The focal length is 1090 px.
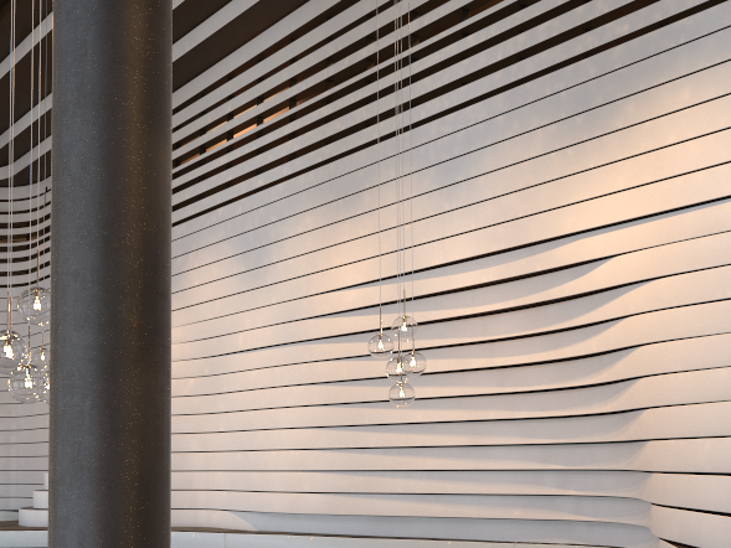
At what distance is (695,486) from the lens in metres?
5.27

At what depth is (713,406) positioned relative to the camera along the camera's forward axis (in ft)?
17.7

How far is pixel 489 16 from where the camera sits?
757 cm

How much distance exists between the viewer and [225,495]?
32.7ft

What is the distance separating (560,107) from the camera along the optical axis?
268 inches

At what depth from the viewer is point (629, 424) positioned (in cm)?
641

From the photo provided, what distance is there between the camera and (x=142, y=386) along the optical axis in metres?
3.40

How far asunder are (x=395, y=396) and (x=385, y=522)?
2.18 meters

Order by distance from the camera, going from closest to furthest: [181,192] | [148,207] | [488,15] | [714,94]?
[148,207], [714,94], [488,15], [181,192]

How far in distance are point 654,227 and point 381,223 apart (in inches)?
104

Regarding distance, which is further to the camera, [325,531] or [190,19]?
[190,19]

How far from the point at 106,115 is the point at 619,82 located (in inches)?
148

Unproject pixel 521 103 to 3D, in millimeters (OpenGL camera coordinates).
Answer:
(1006, 1088, -7117)

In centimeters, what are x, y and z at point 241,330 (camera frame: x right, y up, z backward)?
(-112, -52, -998)

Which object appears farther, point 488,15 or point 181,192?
point 181,192

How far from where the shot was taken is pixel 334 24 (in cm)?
929

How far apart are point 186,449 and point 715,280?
6.15 meters

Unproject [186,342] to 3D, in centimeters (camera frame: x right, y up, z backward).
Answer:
(-175, -68, -1079)

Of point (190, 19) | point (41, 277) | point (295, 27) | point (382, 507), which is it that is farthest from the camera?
point (41, 277)

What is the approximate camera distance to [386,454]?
847 cm

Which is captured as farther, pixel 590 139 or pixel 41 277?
pixel 41 277

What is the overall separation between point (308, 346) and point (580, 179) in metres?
3.26

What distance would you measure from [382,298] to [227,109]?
340 cm
